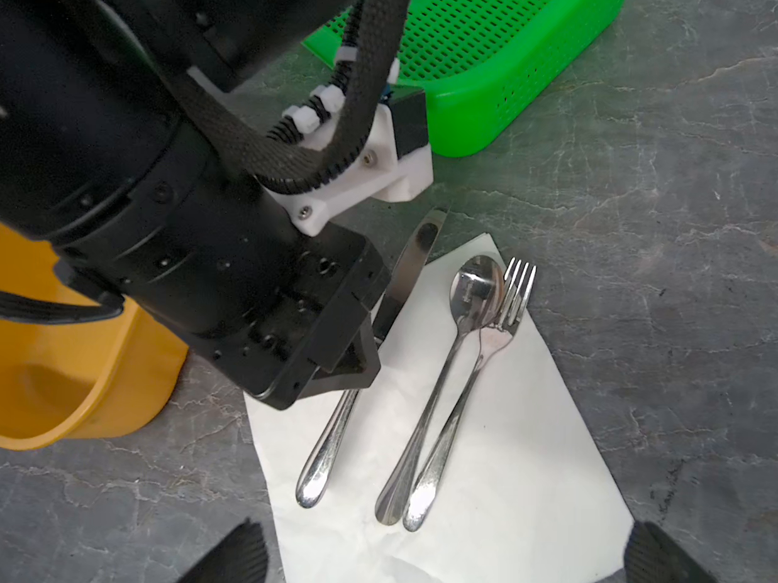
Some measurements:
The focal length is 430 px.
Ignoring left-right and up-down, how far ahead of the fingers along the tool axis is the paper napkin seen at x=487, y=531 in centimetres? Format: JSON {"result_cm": 9.7}
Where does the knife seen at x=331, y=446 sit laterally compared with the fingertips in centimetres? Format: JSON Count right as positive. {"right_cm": -6.8}
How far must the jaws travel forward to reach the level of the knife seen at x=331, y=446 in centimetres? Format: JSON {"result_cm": 14.1}
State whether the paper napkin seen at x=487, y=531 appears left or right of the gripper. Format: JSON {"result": "right"}
